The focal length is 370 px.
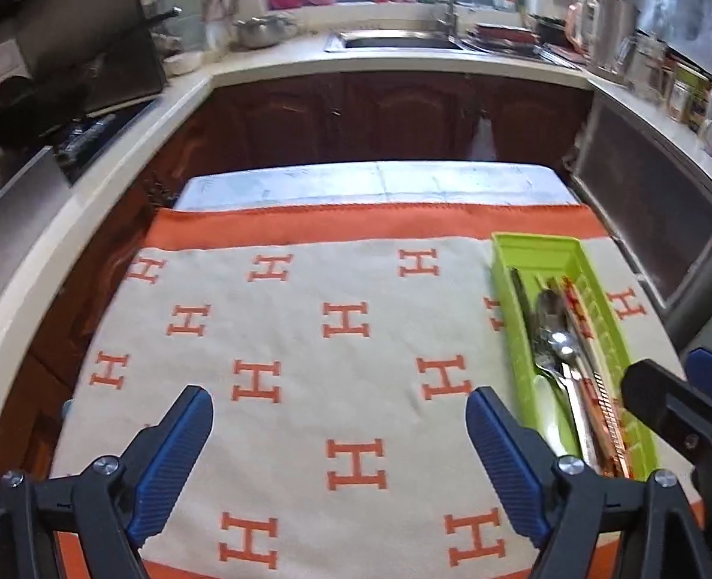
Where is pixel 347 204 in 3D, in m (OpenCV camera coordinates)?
(-0.012, -0.120, 0.509)

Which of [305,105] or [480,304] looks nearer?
[480,304]

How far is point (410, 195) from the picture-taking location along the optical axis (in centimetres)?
52.0

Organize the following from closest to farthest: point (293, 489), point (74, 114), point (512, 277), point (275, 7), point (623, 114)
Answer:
point (293, 489) < point (512, 277) < point (74, 114) < point (623, 114) < point (275, 7)

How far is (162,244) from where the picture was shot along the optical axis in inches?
17.64

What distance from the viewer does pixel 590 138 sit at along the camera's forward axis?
849 mm

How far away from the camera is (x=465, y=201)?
0.51 meters

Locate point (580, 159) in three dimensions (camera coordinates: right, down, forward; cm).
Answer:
(68.0, -38.8, 91.4)

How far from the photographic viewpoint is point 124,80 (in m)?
0.66

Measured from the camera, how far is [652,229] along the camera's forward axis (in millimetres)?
643

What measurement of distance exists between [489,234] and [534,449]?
1.331ft

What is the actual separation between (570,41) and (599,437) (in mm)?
1300

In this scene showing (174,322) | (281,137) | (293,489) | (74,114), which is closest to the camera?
(293,489)

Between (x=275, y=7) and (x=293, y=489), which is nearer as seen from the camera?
(x=293, y=489)

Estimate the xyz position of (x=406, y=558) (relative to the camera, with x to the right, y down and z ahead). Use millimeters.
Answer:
(39, 195, 214)

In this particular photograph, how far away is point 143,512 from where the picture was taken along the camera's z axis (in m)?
0.06

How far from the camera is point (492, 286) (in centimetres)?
39.1

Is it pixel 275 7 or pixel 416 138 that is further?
pixel 275 7

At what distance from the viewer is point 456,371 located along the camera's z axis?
32.1 cm

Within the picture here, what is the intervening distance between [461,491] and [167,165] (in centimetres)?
71.2

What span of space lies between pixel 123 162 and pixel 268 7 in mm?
1055

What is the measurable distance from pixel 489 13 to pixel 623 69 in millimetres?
600

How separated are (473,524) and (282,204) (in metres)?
0.46
